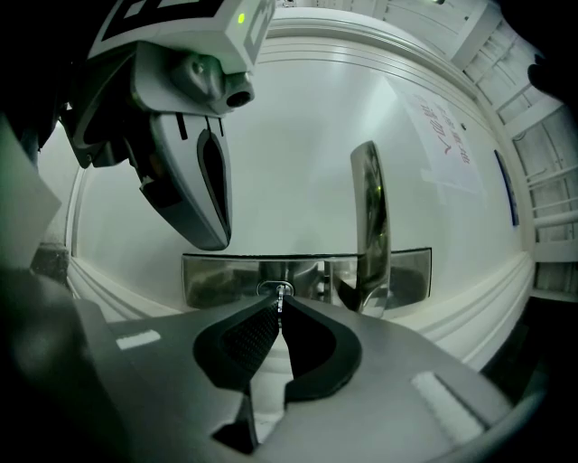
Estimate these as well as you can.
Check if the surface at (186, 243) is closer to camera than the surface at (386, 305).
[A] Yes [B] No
[B]
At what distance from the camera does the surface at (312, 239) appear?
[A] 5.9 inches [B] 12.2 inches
[A]
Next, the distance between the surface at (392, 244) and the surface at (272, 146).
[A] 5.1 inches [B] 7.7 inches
[B]
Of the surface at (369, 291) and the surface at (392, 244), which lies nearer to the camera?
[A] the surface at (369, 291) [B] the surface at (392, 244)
[A]
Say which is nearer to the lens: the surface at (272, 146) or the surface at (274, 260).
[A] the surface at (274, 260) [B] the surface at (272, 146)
[A]
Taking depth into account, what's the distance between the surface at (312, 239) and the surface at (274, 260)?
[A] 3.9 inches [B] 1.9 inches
[B]
